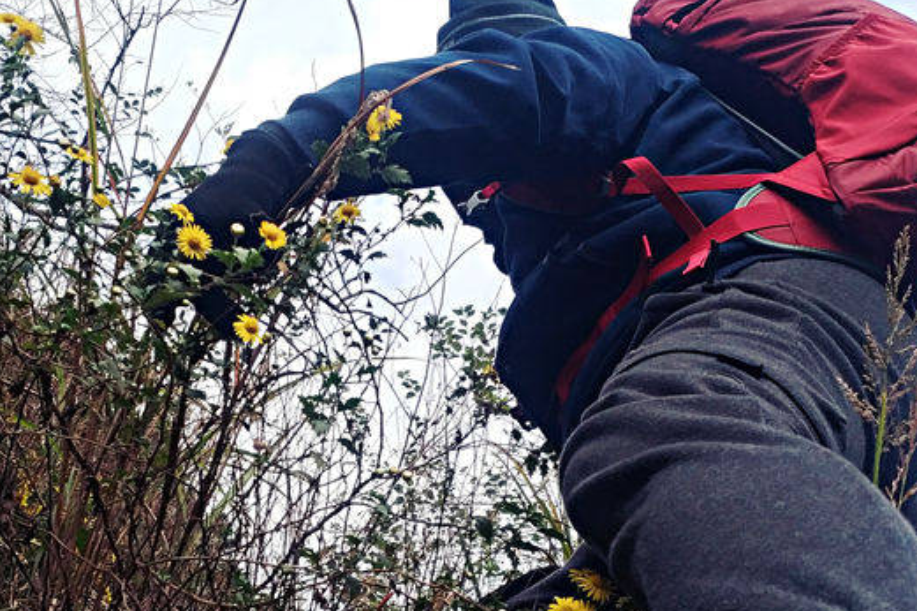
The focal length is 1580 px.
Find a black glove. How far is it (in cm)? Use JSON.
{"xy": [219, 217], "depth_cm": 153.1}
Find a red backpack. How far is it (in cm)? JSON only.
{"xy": [856, 147], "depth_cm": 136.7}
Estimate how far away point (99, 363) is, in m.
1.520
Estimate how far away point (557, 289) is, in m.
1.573
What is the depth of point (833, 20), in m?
1.508
